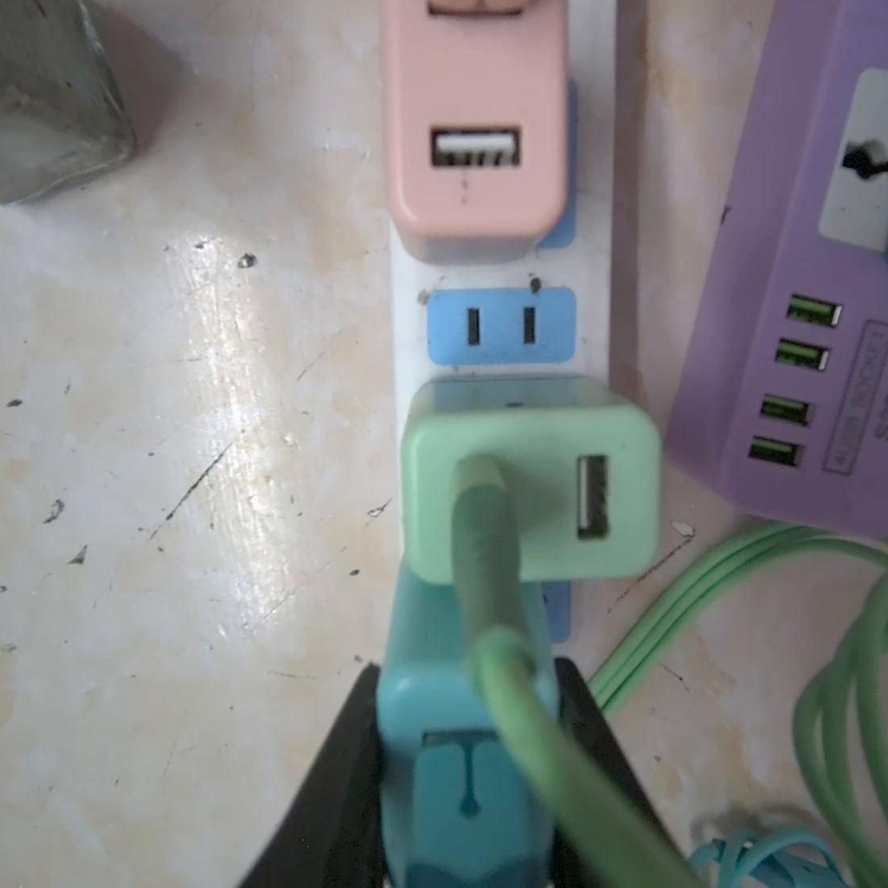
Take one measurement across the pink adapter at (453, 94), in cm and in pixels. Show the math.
Physical size ≈ 2.5 cm
Endpoints: (383, 94), (567, 94)
Size in the image = 567 - 383 = 184 px
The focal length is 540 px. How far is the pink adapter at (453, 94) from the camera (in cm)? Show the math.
Distance from the camera = focal length * physical size / size in the image = 540 * 2.5 / 184 = 7.3 cm
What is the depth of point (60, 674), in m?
0.165
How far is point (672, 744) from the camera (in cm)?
17.1
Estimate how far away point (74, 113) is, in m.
0.119
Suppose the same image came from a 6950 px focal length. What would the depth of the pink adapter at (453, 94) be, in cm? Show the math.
Distance from the camera = focal length * physical size / size in the image = 6950 * 2.5 / 184 = 94.4 cm
